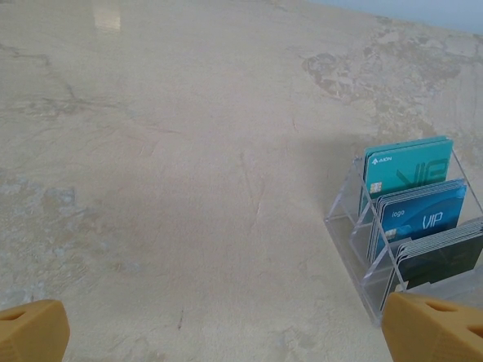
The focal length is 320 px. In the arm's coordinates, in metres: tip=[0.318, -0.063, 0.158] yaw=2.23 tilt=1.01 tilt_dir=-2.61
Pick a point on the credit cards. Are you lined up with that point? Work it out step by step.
Credit cards: pixel (414, 208)
Where the gripper would land if it went straight down: (178, 351)
Error right in the picture ≈ 0.165 m
Error up in the picture ≈ 0.097 m
Picture right, in the arm's axes = (cos(yaw), sin(yaw)) = (cos(2.23), sin(2.23)) = (-0.612, 0.790)
Picture up, in the arm's axes = (-sin(yaw), cos(yaw)) = (-0.790, -0.612)
Move = error right · picture right + error up · picture up = 0.165 · (-0.612, 0.790) + 0.097 · (-0.790, -0.612) = (-0.178, 0.071) m
Target = tip + move = (0.318, -0.063) + (-0.178, 0.071) = (0.140, 0.008) m
Distance to move = √((-0.178)² + 0.071²) = 0.192 m
Lined up (within 0.02 m)? 0.192 ≥ 0.02, so no
